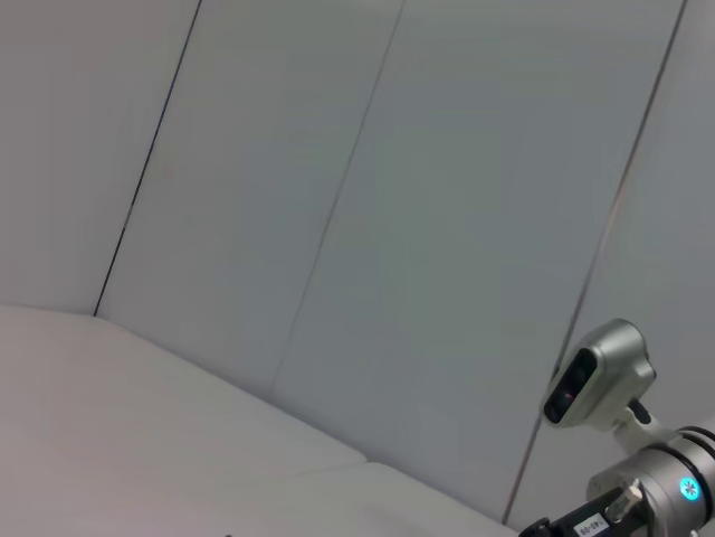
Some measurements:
So how far away from us is the spot at pixel column 566, row 115 in this picture (m)? Answer: 0.883
What distance separates the spot at pixel column 310, row 361 from the pale panelled wall at pixel column 369, row 224 (m)? Answer: 0.222
Compute the depth of the pale panelled wall at pixel column 369, row 224 in camera coordinates. [m] Answer: 1.003
